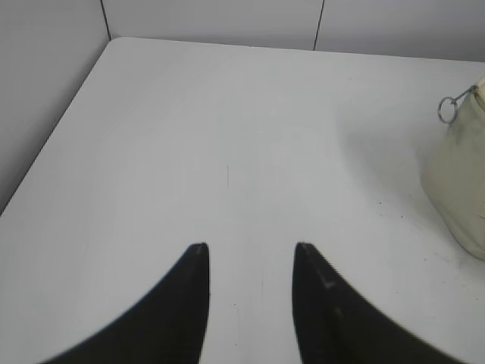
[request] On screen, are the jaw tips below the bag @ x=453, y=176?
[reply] Yes.
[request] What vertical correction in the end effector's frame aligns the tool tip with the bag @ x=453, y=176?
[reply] It's 0.082 meters down.
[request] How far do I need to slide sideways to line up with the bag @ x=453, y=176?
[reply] Maybe 0.231 meters to the right.
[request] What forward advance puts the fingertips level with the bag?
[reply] About 0.291 meters, forward only.
